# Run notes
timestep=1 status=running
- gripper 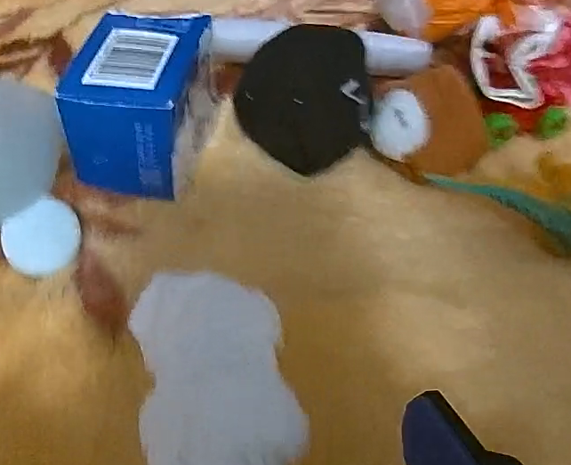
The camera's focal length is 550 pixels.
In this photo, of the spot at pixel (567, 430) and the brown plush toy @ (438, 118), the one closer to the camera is the spot at pixel (567, 430).
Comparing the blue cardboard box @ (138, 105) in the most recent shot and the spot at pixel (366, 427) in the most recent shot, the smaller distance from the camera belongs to the spot at pixel (366, 427) in the most recent shot.
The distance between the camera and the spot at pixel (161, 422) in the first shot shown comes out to 109 millimetres.
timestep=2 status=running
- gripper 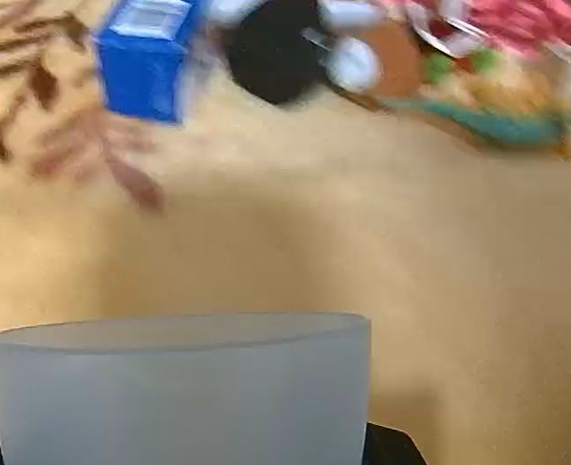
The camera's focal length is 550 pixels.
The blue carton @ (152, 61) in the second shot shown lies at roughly 256 millimetres from the camera.
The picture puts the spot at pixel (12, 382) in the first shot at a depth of 144 millimetres.
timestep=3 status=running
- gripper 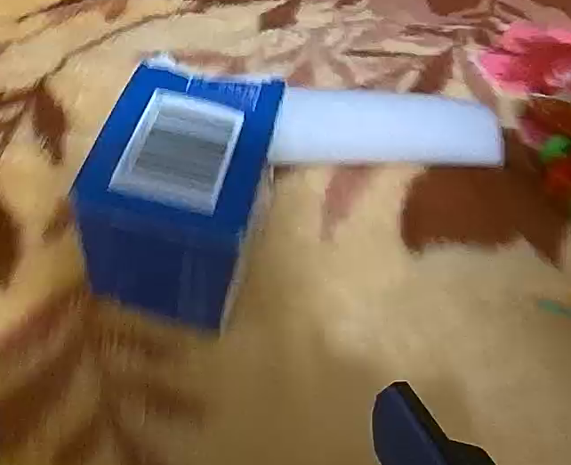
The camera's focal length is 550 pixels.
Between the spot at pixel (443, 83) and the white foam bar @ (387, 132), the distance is 83 millimetres.
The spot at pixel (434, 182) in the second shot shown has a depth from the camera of 249 millimetres.
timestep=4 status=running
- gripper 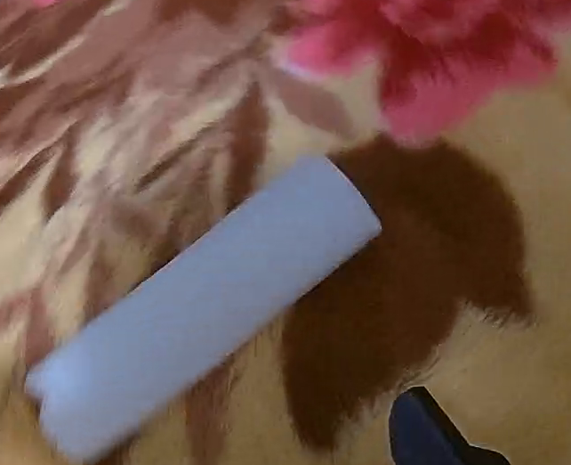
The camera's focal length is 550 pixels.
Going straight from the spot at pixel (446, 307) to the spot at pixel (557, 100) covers 89 millimetres.
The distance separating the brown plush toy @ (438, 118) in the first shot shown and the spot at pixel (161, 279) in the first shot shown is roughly 151 millimetres.
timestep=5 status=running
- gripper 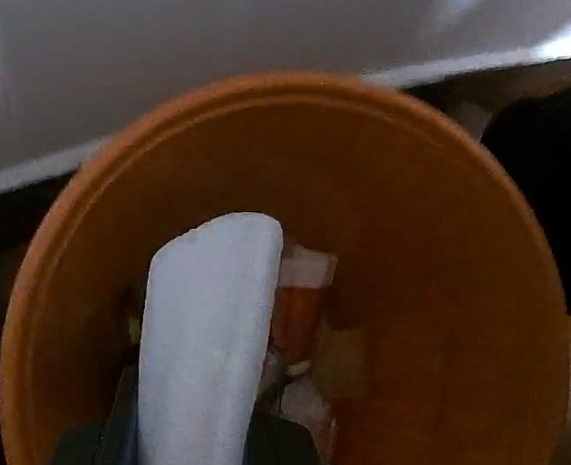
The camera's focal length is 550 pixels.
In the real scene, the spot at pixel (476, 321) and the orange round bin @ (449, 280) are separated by 28 millimetres, point to point.
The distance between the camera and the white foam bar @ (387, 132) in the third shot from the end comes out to 221 millimetres.
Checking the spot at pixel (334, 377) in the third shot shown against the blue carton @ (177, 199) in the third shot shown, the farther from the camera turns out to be the spot at pixel (334, 377) in the third shot shown.
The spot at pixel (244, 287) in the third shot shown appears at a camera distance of 186 millimetres.
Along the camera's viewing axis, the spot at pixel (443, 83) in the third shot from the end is 280 millimetres out.
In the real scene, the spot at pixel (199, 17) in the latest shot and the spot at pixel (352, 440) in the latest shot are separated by 282 millimetres, point to point.
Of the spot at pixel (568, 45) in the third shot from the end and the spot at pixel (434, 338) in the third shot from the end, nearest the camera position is the spot at pixel (434, 338) in the third shot from the end.
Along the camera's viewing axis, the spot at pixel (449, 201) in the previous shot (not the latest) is 171 millimetres out.
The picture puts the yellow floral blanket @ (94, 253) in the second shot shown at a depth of 201 millimetres.
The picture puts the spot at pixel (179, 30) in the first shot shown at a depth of 219 millimetres.
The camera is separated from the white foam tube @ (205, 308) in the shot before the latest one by 154 millimetres.
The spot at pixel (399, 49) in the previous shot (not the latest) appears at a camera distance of 212 millimetres.
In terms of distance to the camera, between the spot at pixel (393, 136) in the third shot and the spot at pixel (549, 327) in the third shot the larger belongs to the spot at pixel (393, 136) in the third shot.
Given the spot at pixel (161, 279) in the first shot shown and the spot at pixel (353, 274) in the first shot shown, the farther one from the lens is the spot at pixel (353, 274) in the first shot shown.
